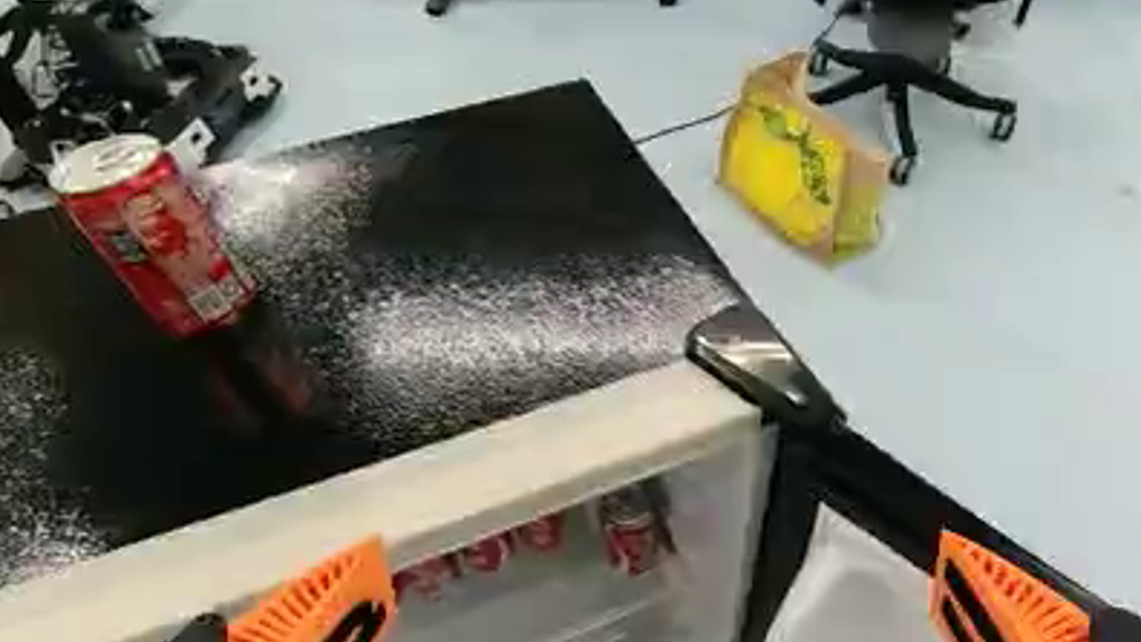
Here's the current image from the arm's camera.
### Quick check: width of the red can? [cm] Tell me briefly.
6.0 cm or so.

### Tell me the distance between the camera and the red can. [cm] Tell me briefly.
It's 36.8 cm away.

